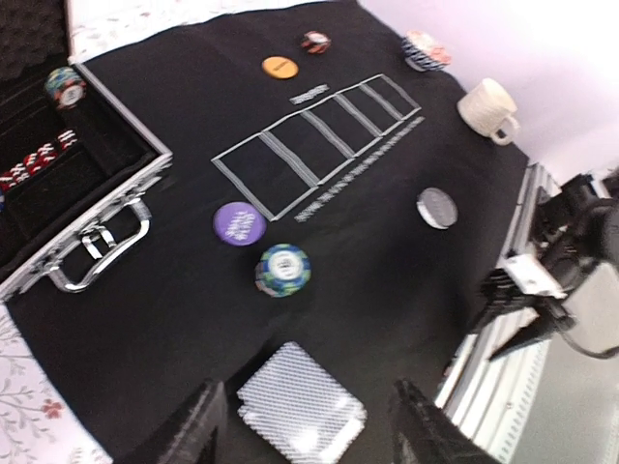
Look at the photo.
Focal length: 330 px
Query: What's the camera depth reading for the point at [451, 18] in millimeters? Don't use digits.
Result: six hundred seventeen millimetres
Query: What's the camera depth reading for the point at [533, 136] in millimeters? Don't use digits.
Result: six hundred fifty millimetres
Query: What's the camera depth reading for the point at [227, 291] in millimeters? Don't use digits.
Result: two hundred eighty-three millimetres
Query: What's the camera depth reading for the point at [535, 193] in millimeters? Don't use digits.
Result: five hundred eighty-six millimetres
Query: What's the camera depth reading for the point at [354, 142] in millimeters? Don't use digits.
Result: four hundred thirty millimetres
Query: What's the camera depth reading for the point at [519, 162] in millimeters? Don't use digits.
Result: six hundred fourteen millimetres
